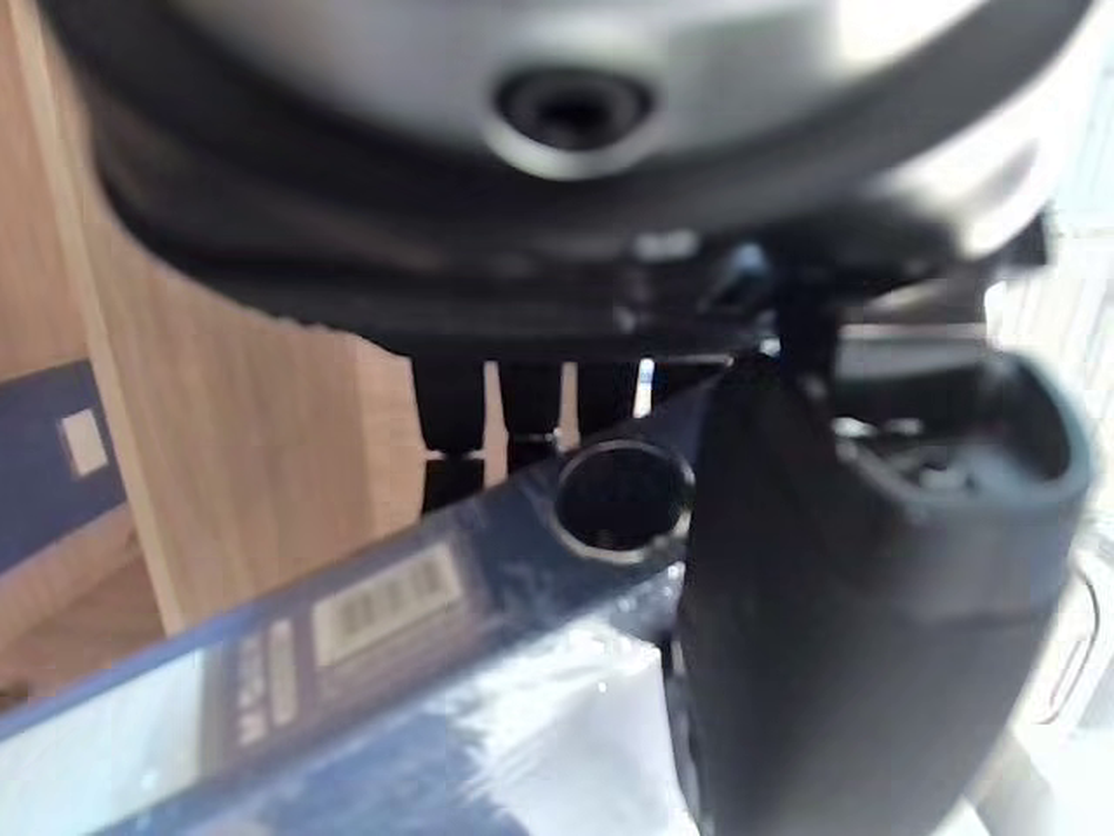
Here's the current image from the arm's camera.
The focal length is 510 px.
Q1. What's the camera depth reading for the white label at x=354, y=619? A rough figure will do. Tell me briefly.
A1. The distance between the lens and the white label at x=354, y=619 is 8cm.

Q2. What width must the gripper clear to close on the white label at x=354, y=619? A rough figure will do. Tell me briefly.
A2. The span of the white label at x=354, y=619 from edge to edge is 1cm.

